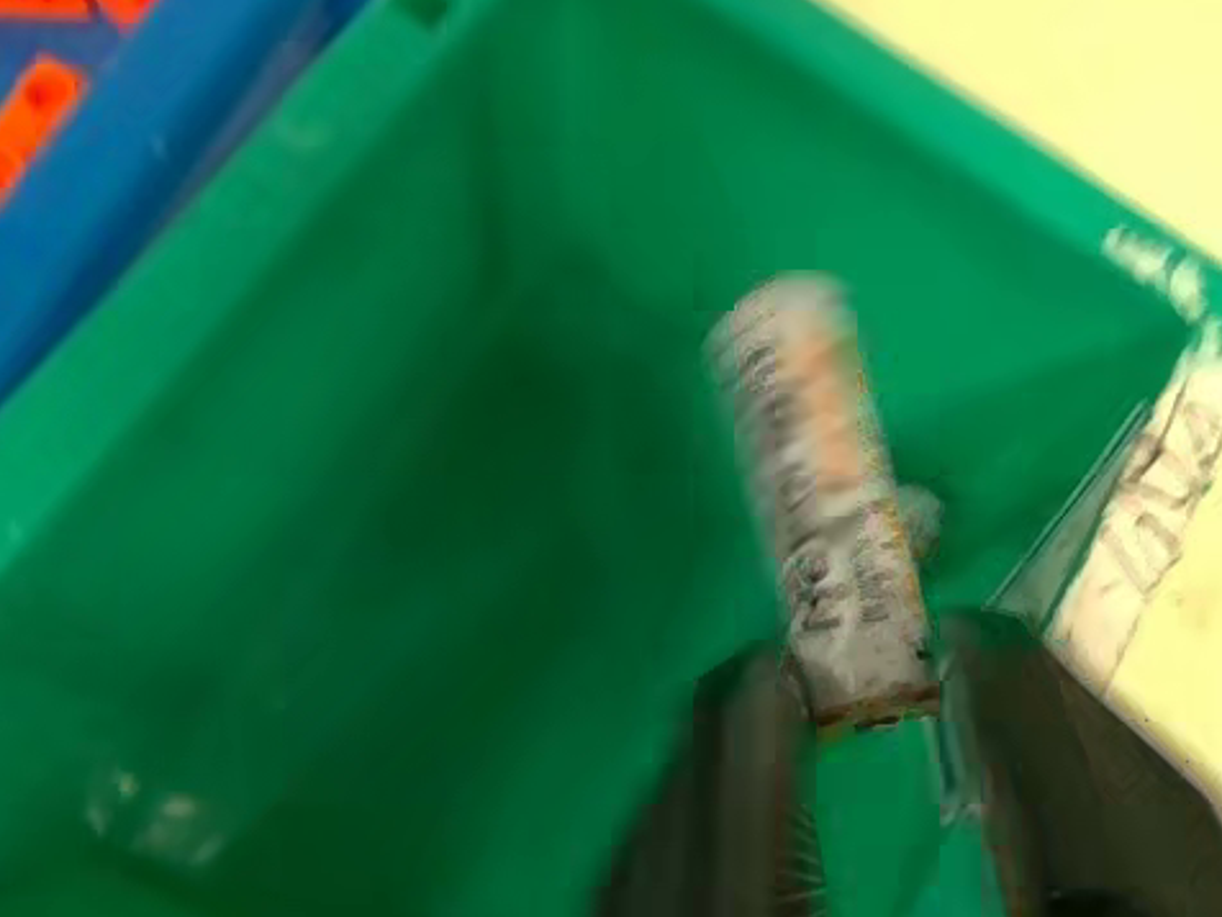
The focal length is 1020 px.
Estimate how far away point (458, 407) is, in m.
0.19
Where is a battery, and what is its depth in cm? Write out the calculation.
Pixel: (822, 512)
Edge pixels: (758, 520), (895, 485)
Size in pixels = sqrt((895 - 758)^2 + (520 - 485)^2) = 141 px
True size ≈ 1.5 cm
Depth = focal length * true size / size in pixels = 1020 * 1.5 / 141 = 10.9 cm
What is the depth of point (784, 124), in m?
0.15
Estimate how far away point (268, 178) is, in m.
0.11
